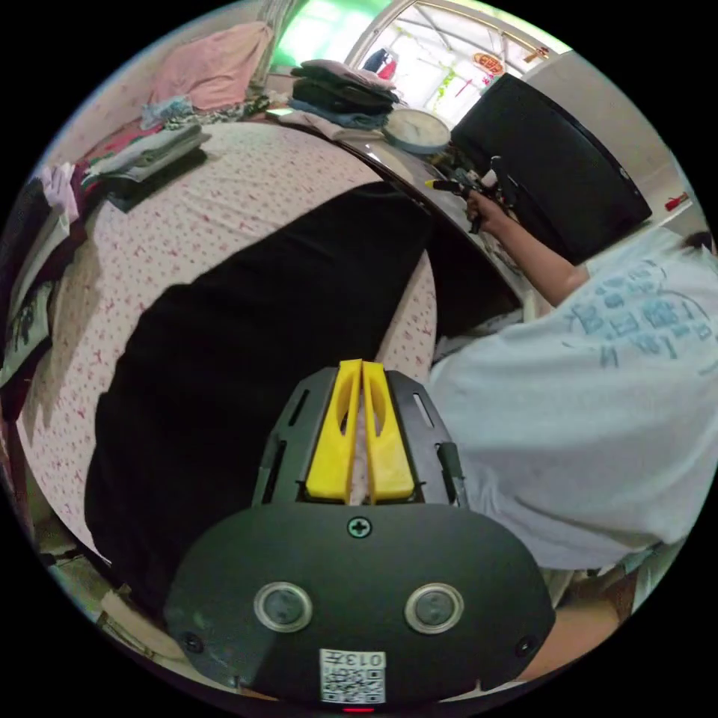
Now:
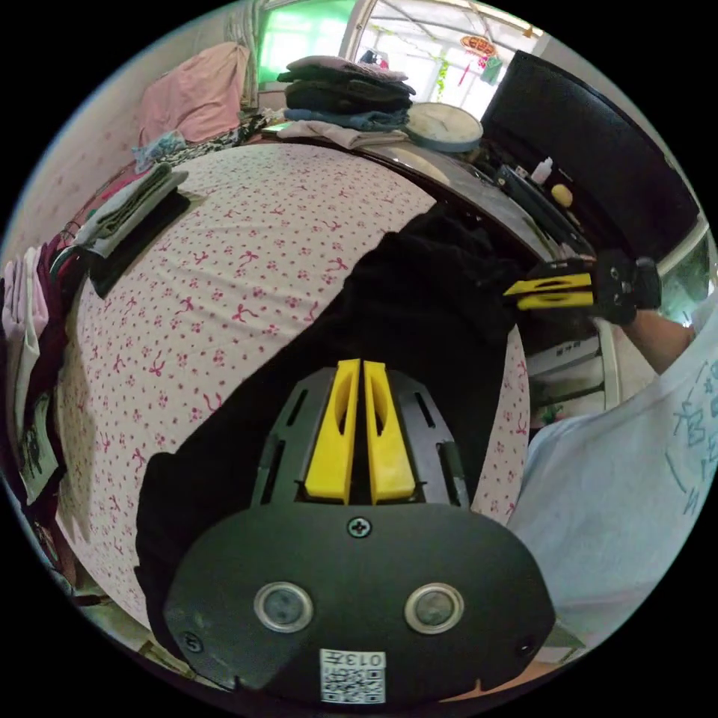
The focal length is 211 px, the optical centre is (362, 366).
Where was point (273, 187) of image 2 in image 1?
[271, 159]
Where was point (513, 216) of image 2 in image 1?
[454, 206]
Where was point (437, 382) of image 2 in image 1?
[357, 272]
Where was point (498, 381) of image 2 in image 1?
[403, 284]
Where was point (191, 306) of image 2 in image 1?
[207, 219]
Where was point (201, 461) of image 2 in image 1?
[202, 289]
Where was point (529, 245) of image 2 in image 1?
[460, 226]
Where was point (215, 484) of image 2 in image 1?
[206, 303]
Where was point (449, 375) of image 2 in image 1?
[366, 270]
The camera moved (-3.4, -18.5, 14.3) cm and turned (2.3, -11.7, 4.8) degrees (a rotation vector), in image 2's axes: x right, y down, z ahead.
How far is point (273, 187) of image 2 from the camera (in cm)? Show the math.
Match in image 1: (271, 159)
Lens distortion: too large to triangulate
Estimated depth ≈ 35.2 cm
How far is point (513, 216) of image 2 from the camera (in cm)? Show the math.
Match in image 1: (454, 206)
Lens distortion: too large to triangulate
Estimated depth ≈ 47.7 cm
